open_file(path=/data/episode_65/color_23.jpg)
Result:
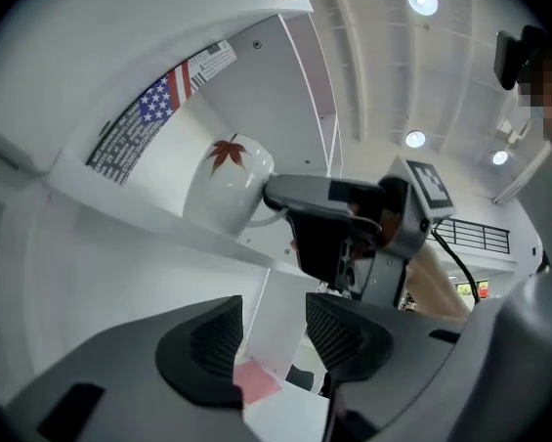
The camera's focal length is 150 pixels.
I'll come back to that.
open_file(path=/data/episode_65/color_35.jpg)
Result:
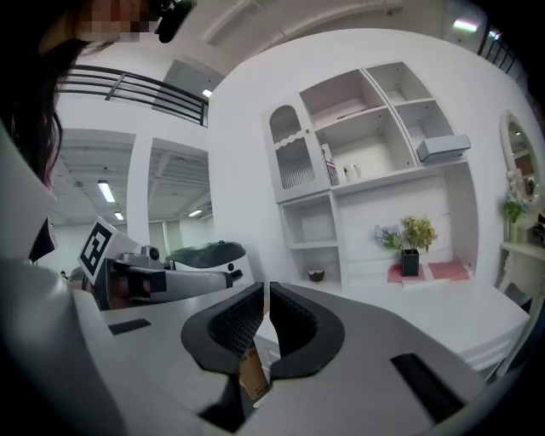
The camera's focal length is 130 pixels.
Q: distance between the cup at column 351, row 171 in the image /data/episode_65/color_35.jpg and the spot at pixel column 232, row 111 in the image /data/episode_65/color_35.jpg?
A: About 159.2 cm.
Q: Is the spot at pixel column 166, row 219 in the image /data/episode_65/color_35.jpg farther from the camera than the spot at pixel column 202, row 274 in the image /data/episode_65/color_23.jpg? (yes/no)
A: Yes.
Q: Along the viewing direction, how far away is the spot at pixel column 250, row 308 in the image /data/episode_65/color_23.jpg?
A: About 59.6 cm.
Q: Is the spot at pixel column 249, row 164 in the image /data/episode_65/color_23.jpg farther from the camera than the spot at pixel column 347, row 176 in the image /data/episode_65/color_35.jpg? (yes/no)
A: No.
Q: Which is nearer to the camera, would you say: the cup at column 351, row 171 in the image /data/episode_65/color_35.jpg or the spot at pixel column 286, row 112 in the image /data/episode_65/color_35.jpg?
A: The cup at column 351, row 171 in the image /data/episode_65/color_35.jpg.
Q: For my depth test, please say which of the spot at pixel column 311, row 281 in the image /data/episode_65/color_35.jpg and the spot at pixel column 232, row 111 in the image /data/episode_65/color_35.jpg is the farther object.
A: The spot at pixel column 232, row 111 in the image /data/episode_65/color_35.jpg.
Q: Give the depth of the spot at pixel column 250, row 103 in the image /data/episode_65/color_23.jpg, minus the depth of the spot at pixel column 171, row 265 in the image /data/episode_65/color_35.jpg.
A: -45.8 cm.
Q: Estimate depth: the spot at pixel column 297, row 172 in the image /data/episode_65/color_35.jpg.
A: About 63.4 cm.
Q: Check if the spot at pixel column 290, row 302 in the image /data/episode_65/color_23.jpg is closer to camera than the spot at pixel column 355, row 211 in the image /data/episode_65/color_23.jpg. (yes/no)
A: No.
